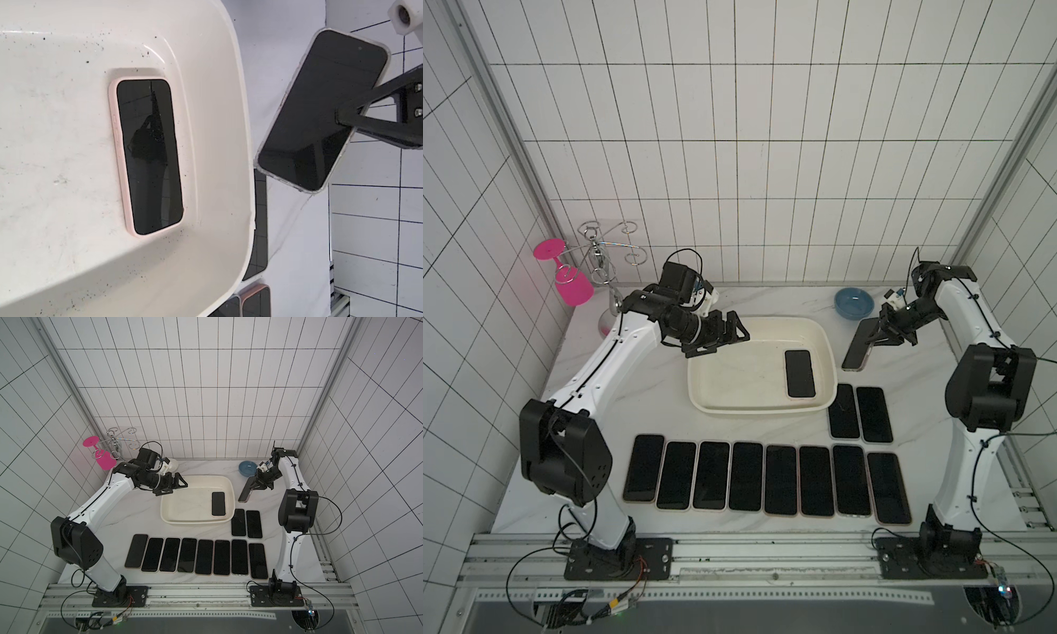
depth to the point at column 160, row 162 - 343 mm
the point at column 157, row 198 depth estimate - 343 mm
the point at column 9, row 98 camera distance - 233 mm
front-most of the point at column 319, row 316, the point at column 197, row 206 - the point at column 197, row 206
